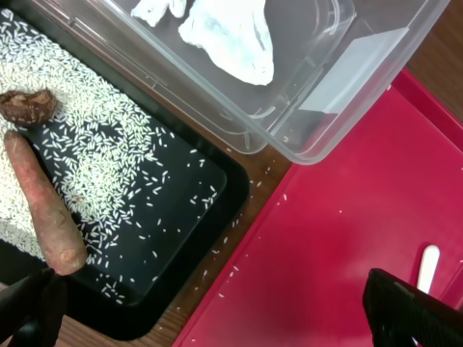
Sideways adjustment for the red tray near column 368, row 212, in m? Roughly 0.172 meters to the right for the red tray near column 368, row 212.
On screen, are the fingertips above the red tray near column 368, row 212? No.
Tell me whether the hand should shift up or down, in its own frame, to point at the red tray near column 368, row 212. For pointing at the red tray near column 368, row 212, the required vertical shift in the tool frame is down.
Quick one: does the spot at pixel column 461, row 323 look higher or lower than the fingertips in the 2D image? The spot at pixel column 461, row 323 is lower in the 2D image.
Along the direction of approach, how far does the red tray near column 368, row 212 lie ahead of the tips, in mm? Approximately 225 millimeters.
